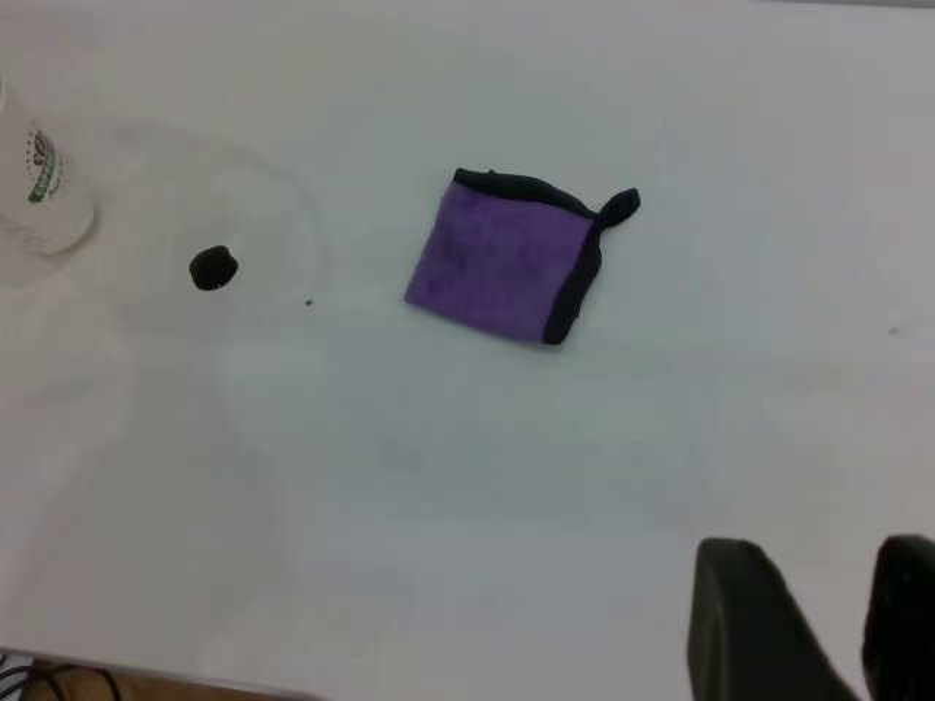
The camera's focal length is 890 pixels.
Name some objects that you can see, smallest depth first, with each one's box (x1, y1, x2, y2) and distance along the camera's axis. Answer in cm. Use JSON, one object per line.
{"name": "purple cloth", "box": [405, 183, 592, 343], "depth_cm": 59.3}
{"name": "white paper cup", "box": [0, 77, 95, 254], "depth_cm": 59.6}
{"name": "small black object", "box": [190, 245, 238, 291], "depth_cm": 61.1}

